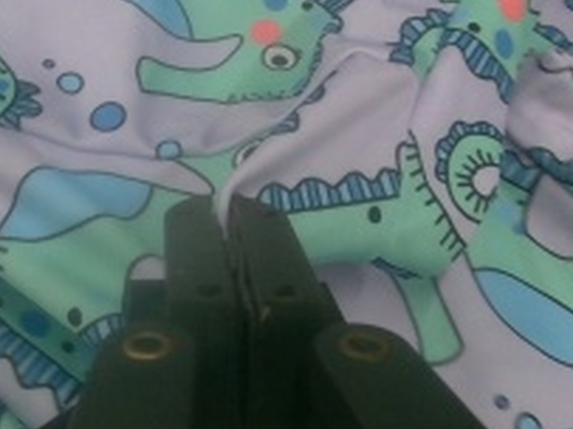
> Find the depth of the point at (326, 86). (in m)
0.121m
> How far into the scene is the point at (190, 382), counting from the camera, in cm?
6.5cm
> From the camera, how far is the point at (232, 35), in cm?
16.2cm
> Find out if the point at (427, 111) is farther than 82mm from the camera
yes
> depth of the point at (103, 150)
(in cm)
12.0cm
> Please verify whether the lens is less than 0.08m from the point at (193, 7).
no
